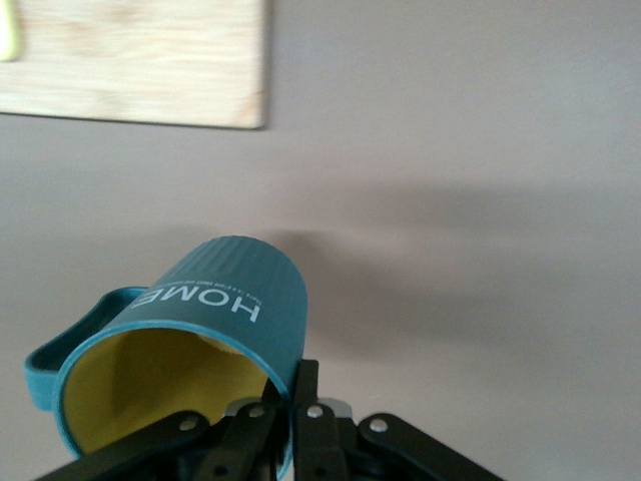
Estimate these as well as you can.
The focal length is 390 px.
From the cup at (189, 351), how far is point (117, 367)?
4.8 centimetres
